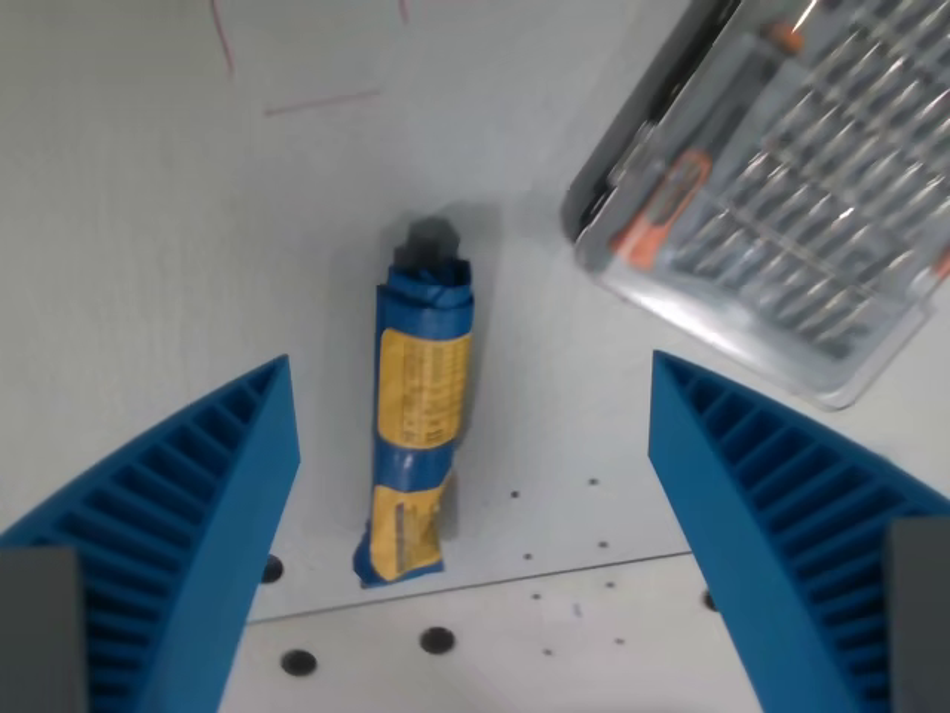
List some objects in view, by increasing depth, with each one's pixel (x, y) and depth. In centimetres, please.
1. blue and yellow tube: [423, 315]; 33.0 cm
2. clear plastic case: [788, 211]; 33.4 cm

